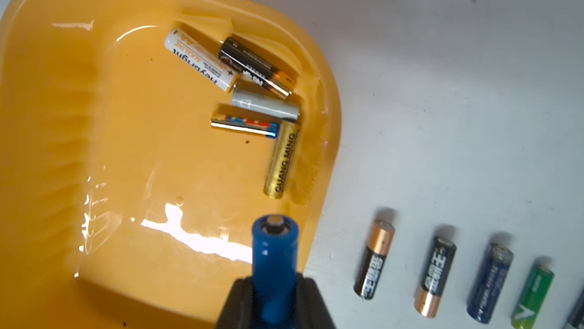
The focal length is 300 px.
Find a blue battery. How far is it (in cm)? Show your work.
Pixel: (498, 255)
Edge pixels: (475, 320), (502, 246)
Span in the image = √((502 - 475)² + (320 - 246)²) = 79 px
Real span ≈ 4.9 cm
Depth = focal length · real span / span in the image = 300 · 4.9 / 79 = 18.6 cm
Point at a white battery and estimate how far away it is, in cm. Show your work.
Pixel: (187, 50)
Edge pixels: (168, 35), (233, 83)
Span in the image = √((233 - 168)² + (83 - 35)²) = 81 px
Real span ≈ 4.8 cm
Depth = focal length · real span / span in the image = 300 · 4.8 / 81 = 17.8 cm
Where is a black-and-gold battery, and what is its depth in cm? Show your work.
Pixel: (380, 237)
Edge pixels: (361, 297), (385, 221)
Span in the image = √((385 - 361)² + (297 - 221)²) = 80 px
Real span ≈ 4.9 cm
Depth = focal length · real span / span in the image = 300 · 4.9 / 80 = 18.4 cm
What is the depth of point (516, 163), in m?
0.190
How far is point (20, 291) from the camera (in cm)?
17.9
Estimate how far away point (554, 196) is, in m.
0.191
